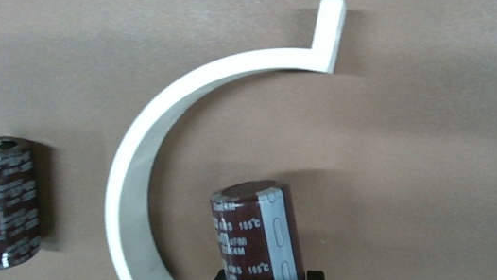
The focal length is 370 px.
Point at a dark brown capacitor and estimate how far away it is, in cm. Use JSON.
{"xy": [256, 247], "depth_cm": 12.4}
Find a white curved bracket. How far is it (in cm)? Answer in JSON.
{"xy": [139, 181], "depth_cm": 17.0}
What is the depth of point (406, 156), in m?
0.16
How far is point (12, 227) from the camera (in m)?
0.18
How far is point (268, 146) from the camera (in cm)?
16.7
